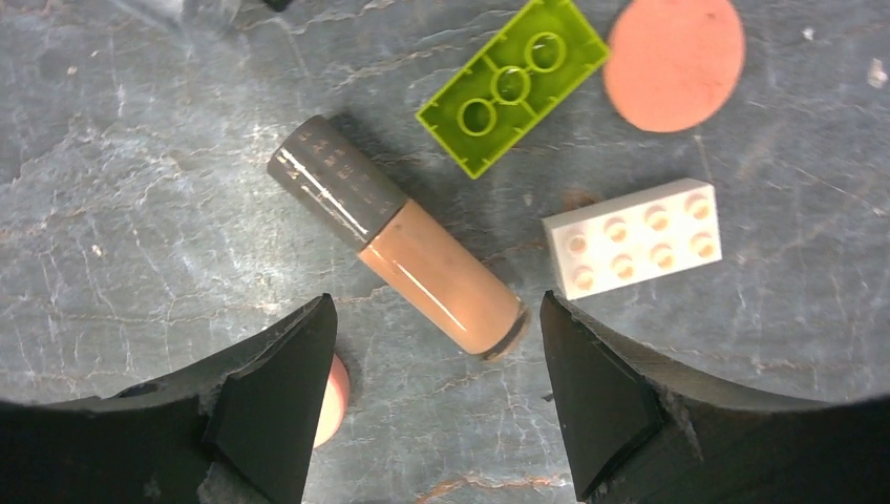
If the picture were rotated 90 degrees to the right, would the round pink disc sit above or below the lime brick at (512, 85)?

Below

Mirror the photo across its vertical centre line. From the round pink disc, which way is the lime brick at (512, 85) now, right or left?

Right

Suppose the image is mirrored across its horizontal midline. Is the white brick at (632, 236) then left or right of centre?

Right

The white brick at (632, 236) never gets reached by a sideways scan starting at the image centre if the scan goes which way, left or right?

Left

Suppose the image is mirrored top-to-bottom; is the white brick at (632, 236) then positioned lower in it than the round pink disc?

No

